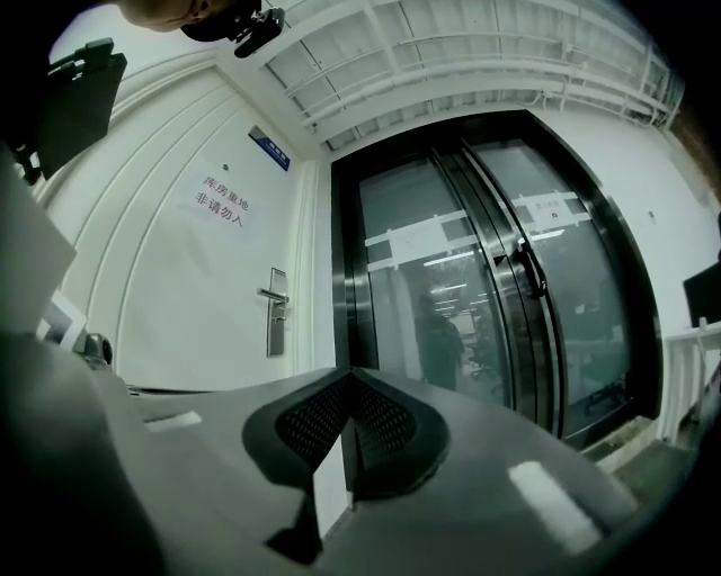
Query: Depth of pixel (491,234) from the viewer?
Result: ~734 mm.
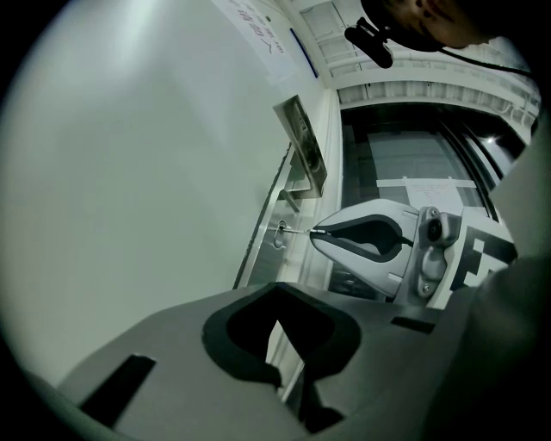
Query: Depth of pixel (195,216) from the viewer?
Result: ~96 mm.
